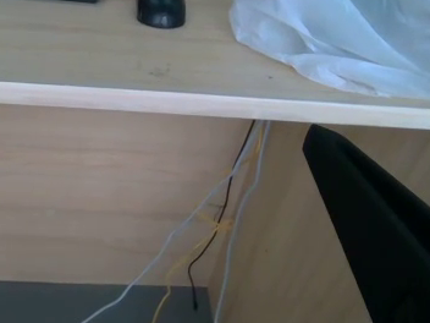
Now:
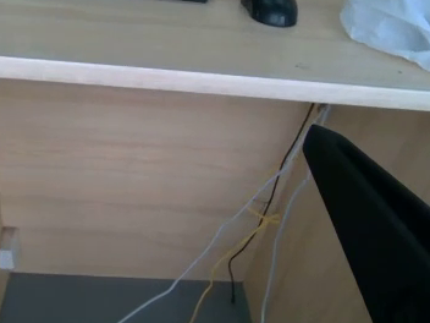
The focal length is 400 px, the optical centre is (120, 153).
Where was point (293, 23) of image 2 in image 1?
[180, 24]
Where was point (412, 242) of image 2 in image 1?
on the gripper
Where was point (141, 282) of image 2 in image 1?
[100, 288]
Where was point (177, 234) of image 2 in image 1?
[133, 239]
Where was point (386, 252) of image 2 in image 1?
on the gripper
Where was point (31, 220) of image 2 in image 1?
out of view
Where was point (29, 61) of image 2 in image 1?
out of view
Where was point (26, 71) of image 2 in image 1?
out of view
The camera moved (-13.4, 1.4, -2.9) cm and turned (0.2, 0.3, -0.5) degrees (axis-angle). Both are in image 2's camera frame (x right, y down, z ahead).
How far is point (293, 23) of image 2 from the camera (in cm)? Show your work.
Same point in image 1: (180, 24)
Lens distortion: small
Without the rotation = (180, 24) rotated by (-0.2, -0.3, 0.5) degrees = (179, 26)
Shift in x = 179 - 293 = -114 px
Pixels from centre = 179 - 120 = 59 px
Depth = (focal length · move right - pixels from centre · move ahead) / shift = (400 · (-13.4) - 59 · (-2.9)) / (-114) = (-5360 - (-171.1)) / (-114) = -5188.9 / (-114) = 45.5 cm
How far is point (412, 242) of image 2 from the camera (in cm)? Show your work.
Same point in image 1: it moves with the camera, so can't triangulate
Estimated depth ≈ 8.2 cm
